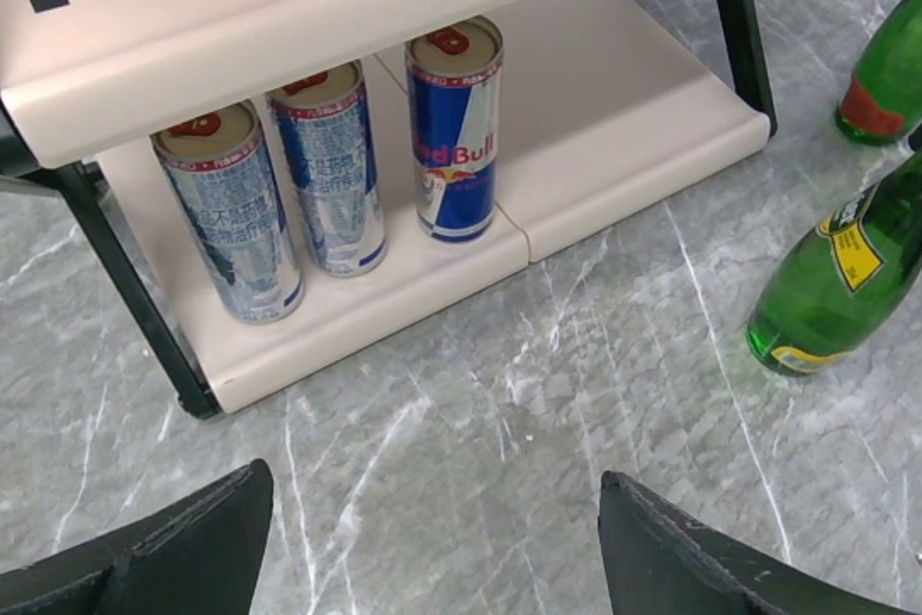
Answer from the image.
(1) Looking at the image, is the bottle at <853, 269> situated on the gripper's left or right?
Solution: To line up with the bottle at <853, 269>, the gripper must shift right.
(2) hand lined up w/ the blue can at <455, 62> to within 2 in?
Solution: Yes.
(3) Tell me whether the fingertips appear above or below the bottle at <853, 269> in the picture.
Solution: The fingertips appear below the bottle at <853, 269> in the picture.
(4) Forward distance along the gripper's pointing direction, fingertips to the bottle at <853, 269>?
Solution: In the pointing direction, the distance still to close between the jaws and the bottle at <853, 269> is 202 mm.
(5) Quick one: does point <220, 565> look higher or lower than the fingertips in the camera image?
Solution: Point <220, 565> is lower in the camera image.
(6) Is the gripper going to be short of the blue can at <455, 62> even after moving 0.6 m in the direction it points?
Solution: No.
